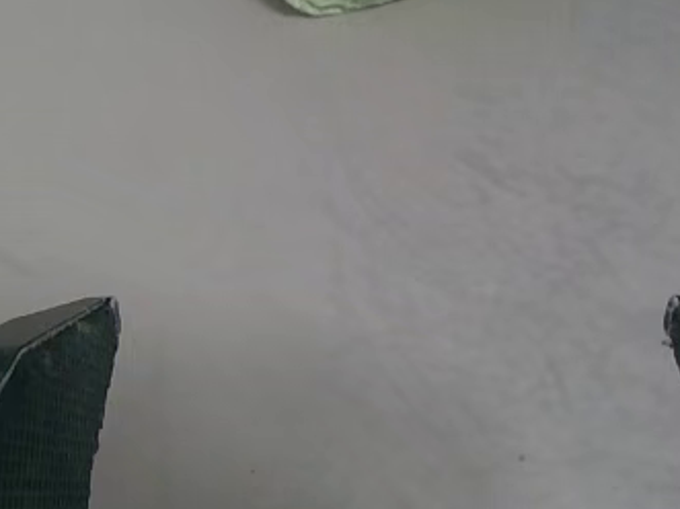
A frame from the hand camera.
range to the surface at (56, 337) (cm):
8.3
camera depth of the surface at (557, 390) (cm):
18.9
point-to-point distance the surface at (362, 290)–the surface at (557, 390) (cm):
5.2
